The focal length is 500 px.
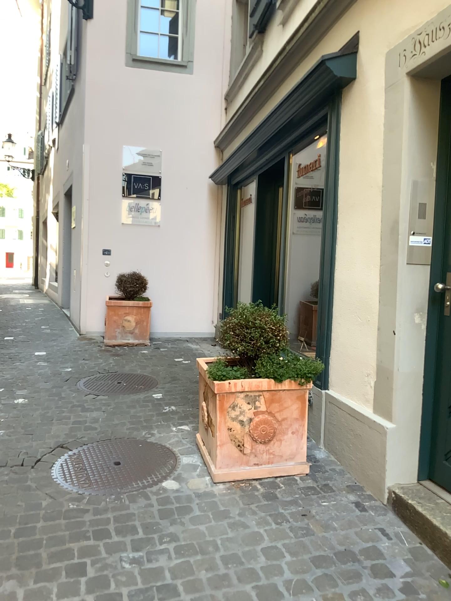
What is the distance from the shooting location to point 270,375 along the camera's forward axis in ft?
9.02

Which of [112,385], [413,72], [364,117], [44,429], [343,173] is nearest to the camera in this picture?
[413,72]

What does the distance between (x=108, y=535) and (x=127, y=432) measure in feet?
3.91

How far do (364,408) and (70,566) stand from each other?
167 cm

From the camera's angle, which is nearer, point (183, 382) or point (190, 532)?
point (190, 532)

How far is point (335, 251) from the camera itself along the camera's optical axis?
10.3ft

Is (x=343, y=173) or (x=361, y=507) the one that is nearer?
(x=361, y=507)

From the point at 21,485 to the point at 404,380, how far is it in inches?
81.2

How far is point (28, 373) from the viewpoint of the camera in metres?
4.67

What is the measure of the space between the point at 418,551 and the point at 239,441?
100cm

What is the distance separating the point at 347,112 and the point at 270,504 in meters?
2.28

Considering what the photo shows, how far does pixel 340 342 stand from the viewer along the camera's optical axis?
3072mm

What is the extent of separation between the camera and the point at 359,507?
2514mm

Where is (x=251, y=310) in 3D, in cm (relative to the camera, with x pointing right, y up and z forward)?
(14, -6, 288)

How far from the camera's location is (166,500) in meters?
2.53

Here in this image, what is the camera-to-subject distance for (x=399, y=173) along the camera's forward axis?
2.48 m

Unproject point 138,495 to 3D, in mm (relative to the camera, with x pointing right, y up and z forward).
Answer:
(-453, -1013, 2572)

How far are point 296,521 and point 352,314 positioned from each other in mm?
1215

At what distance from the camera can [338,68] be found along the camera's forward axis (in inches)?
115

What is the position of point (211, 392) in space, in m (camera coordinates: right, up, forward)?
(-0.09, -0.55, 2.92)

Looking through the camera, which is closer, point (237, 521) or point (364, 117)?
point (237, 521)

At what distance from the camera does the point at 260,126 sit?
427cm

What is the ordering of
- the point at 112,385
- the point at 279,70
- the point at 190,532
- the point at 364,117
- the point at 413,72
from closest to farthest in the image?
the point at 190,532 < the point at 413,72 < the point at 364,117 < the point at 279,70 < the point at 112,385
